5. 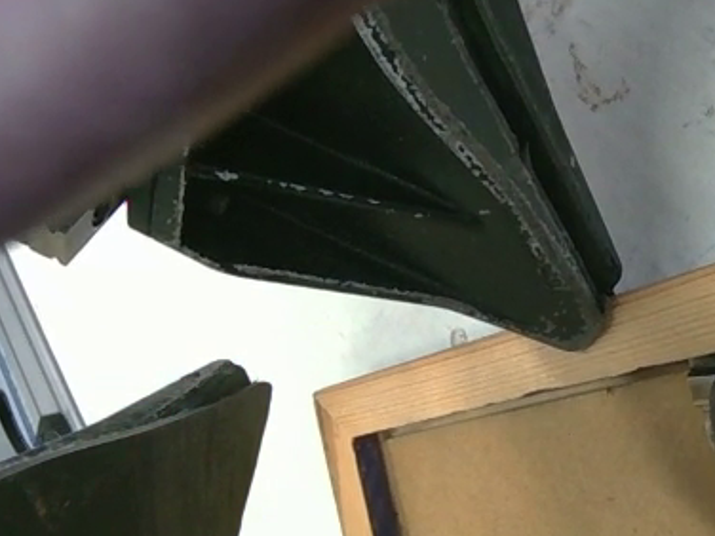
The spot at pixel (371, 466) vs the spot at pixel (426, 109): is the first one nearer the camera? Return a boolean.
False

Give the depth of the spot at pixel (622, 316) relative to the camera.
15 centimetres, roughly.

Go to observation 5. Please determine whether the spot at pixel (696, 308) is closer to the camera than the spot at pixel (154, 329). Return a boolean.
True

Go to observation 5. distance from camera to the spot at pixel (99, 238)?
Maybe 43 centimetres.

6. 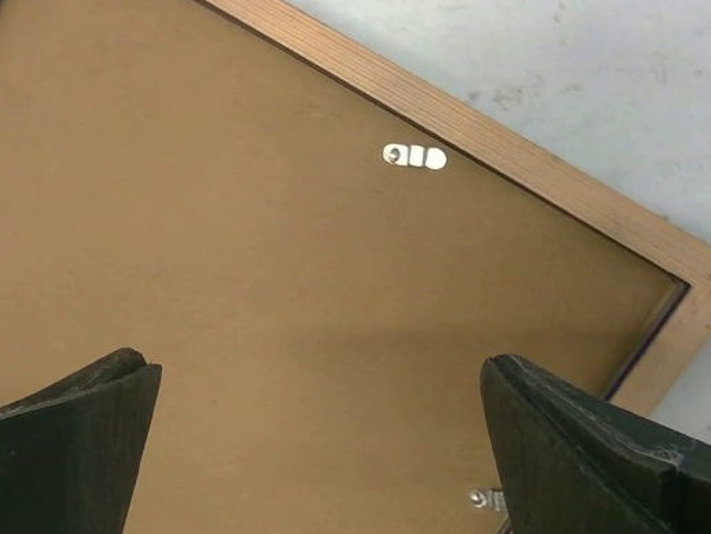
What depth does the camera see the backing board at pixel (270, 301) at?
25 centimetres.

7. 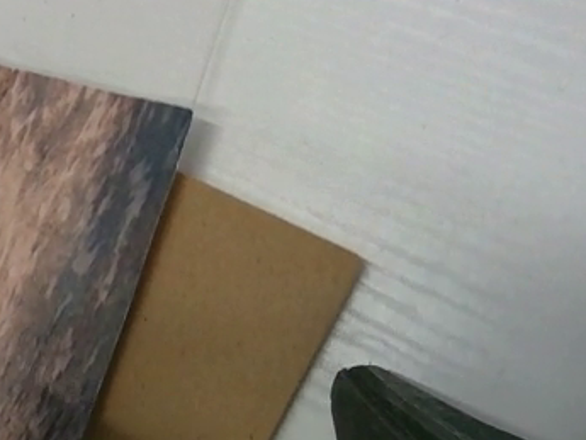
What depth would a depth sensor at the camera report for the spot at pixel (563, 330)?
Roughly 15 centimetres from the viewpoint.

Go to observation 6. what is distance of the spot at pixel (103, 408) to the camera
Maybe 11 centimetres.

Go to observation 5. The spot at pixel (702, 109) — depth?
Somewhere near 15 centimetres.

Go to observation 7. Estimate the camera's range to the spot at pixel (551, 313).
It's about 15 centimetres away.

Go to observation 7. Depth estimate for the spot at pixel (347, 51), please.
Maybe 17 centimetres.

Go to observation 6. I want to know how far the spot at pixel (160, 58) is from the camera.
Roughly 26 centimetres from the viewpoint.

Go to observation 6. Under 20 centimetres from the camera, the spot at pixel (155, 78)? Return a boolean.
False

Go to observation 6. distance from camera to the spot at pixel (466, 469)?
It's about 25 centimetres away.

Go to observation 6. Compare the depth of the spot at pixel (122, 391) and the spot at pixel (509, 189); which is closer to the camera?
The spot at pixel (122, 391) is closest.

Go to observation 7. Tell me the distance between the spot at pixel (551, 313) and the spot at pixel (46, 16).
Just about 14 centimetres.

